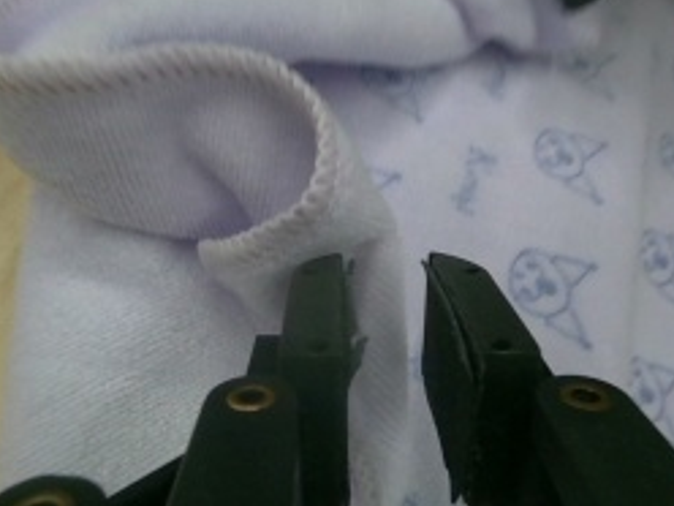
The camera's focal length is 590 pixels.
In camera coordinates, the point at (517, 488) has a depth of 7.9cm.
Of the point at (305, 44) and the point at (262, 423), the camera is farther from the point at (305, 44).
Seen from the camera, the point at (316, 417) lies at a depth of 7.6cm.
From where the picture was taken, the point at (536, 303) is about 15.7cm away.
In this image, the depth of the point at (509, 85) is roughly 19.4cm.
